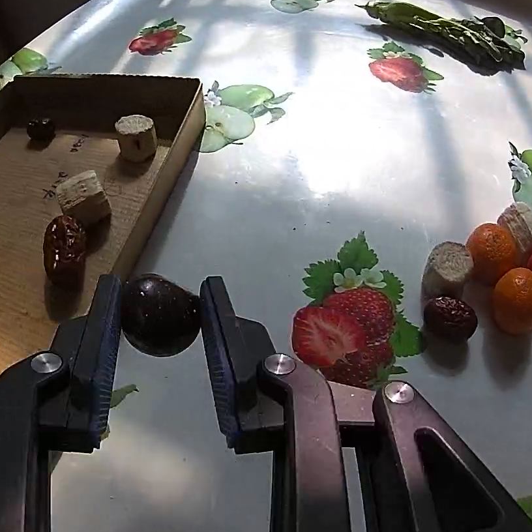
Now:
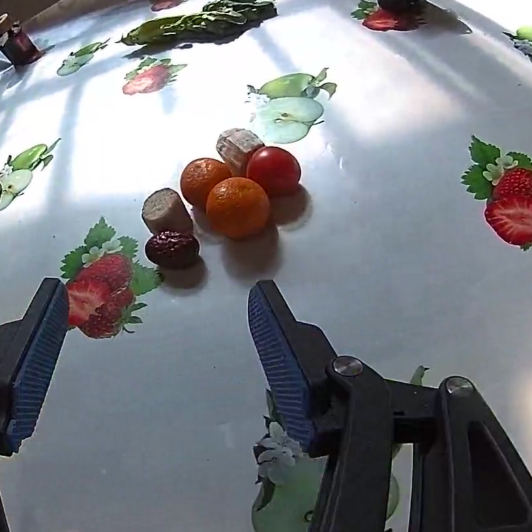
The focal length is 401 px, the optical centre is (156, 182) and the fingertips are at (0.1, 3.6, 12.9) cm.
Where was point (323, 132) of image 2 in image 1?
out of view
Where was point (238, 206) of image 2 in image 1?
out of view
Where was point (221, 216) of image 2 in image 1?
[511, 309]
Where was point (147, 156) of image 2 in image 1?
[412, 174]
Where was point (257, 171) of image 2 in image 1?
out of view
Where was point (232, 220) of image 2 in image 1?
[518, 317]
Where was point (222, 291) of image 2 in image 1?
[483, 388]
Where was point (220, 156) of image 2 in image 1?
[508, 230]
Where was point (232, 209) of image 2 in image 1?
[528, 308]
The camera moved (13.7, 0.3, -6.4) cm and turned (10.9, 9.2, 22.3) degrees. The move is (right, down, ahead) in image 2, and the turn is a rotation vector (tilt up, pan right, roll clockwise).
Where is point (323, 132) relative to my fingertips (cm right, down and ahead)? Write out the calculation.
In image 1: out of view, so can't triangulate
Estimated depth ≈ 26.1 cm
Right of the camera ≈ 11.7 cm
Down from the camera ≈ -3.5 cm
From the fingertips = (right, down, depth) - fingertips = (11.7, -3.5, 26.1) - (0.1, 3.6, 12.9) = (11.6, -7.1, 13.2) cm
Between the fingers? no
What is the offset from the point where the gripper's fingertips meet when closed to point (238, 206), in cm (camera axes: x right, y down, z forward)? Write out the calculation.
In image 1: out of view, so can't triangulate
Estimated depth ≈ 21.5 cm
Right of the camera ≈ 4.5 cm
Down from the camera ≈ 1.4 cm
From the fingertips = (right, down, depth) - fingertips = (4.5, 1.4, 21.5) - (0.1, 3.6, 12.9) = (4.4, -2.2, 8.6) cm
Between the fingers? no
